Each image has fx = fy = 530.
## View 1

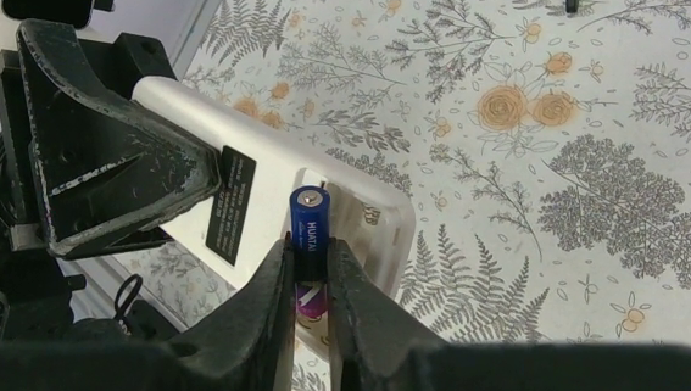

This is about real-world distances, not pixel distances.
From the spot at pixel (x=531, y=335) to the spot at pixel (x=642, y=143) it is 16.4 cm.
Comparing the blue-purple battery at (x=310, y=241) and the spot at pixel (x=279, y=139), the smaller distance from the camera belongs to the blue-purple battery at (x=310, y=241).
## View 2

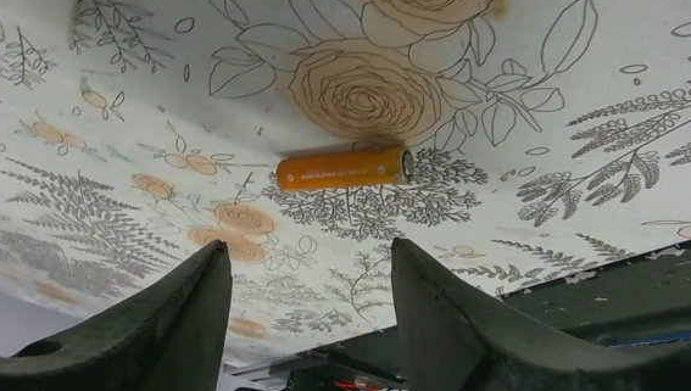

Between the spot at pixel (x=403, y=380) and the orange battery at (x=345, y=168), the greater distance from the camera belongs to the spot at pixel (x=403, y=380).
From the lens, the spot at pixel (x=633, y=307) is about 21.3 cm away.
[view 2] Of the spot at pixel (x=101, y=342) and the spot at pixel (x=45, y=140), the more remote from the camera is the spot at pixel (x=45, y=140).
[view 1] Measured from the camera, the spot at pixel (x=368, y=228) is 14.0 cm away.
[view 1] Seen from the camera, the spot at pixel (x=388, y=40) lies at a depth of 51.3 cm.
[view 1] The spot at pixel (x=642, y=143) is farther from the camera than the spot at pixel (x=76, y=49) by 18.3 cm.
